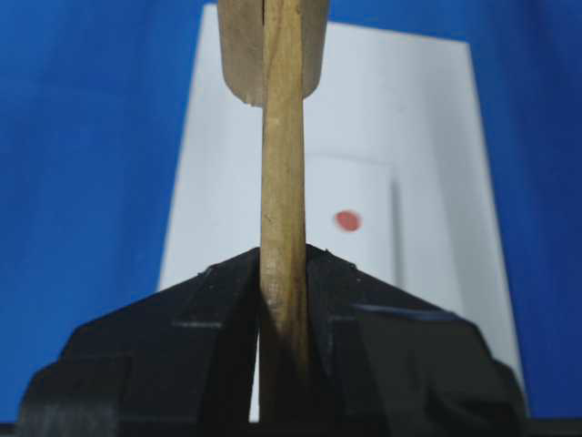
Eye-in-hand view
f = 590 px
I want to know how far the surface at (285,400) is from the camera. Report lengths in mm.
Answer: Somewhere near 122 mm.
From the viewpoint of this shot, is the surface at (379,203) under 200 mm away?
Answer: No.
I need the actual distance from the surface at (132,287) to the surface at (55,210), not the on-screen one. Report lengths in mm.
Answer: Looks like 72 mm.
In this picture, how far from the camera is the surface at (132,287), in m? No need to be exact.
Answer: Roughly 0.35 m.
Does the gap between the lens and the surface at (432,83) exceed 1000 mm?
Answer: No.
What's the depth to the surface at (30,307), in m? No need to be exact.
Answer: The depth is 0.34 m.
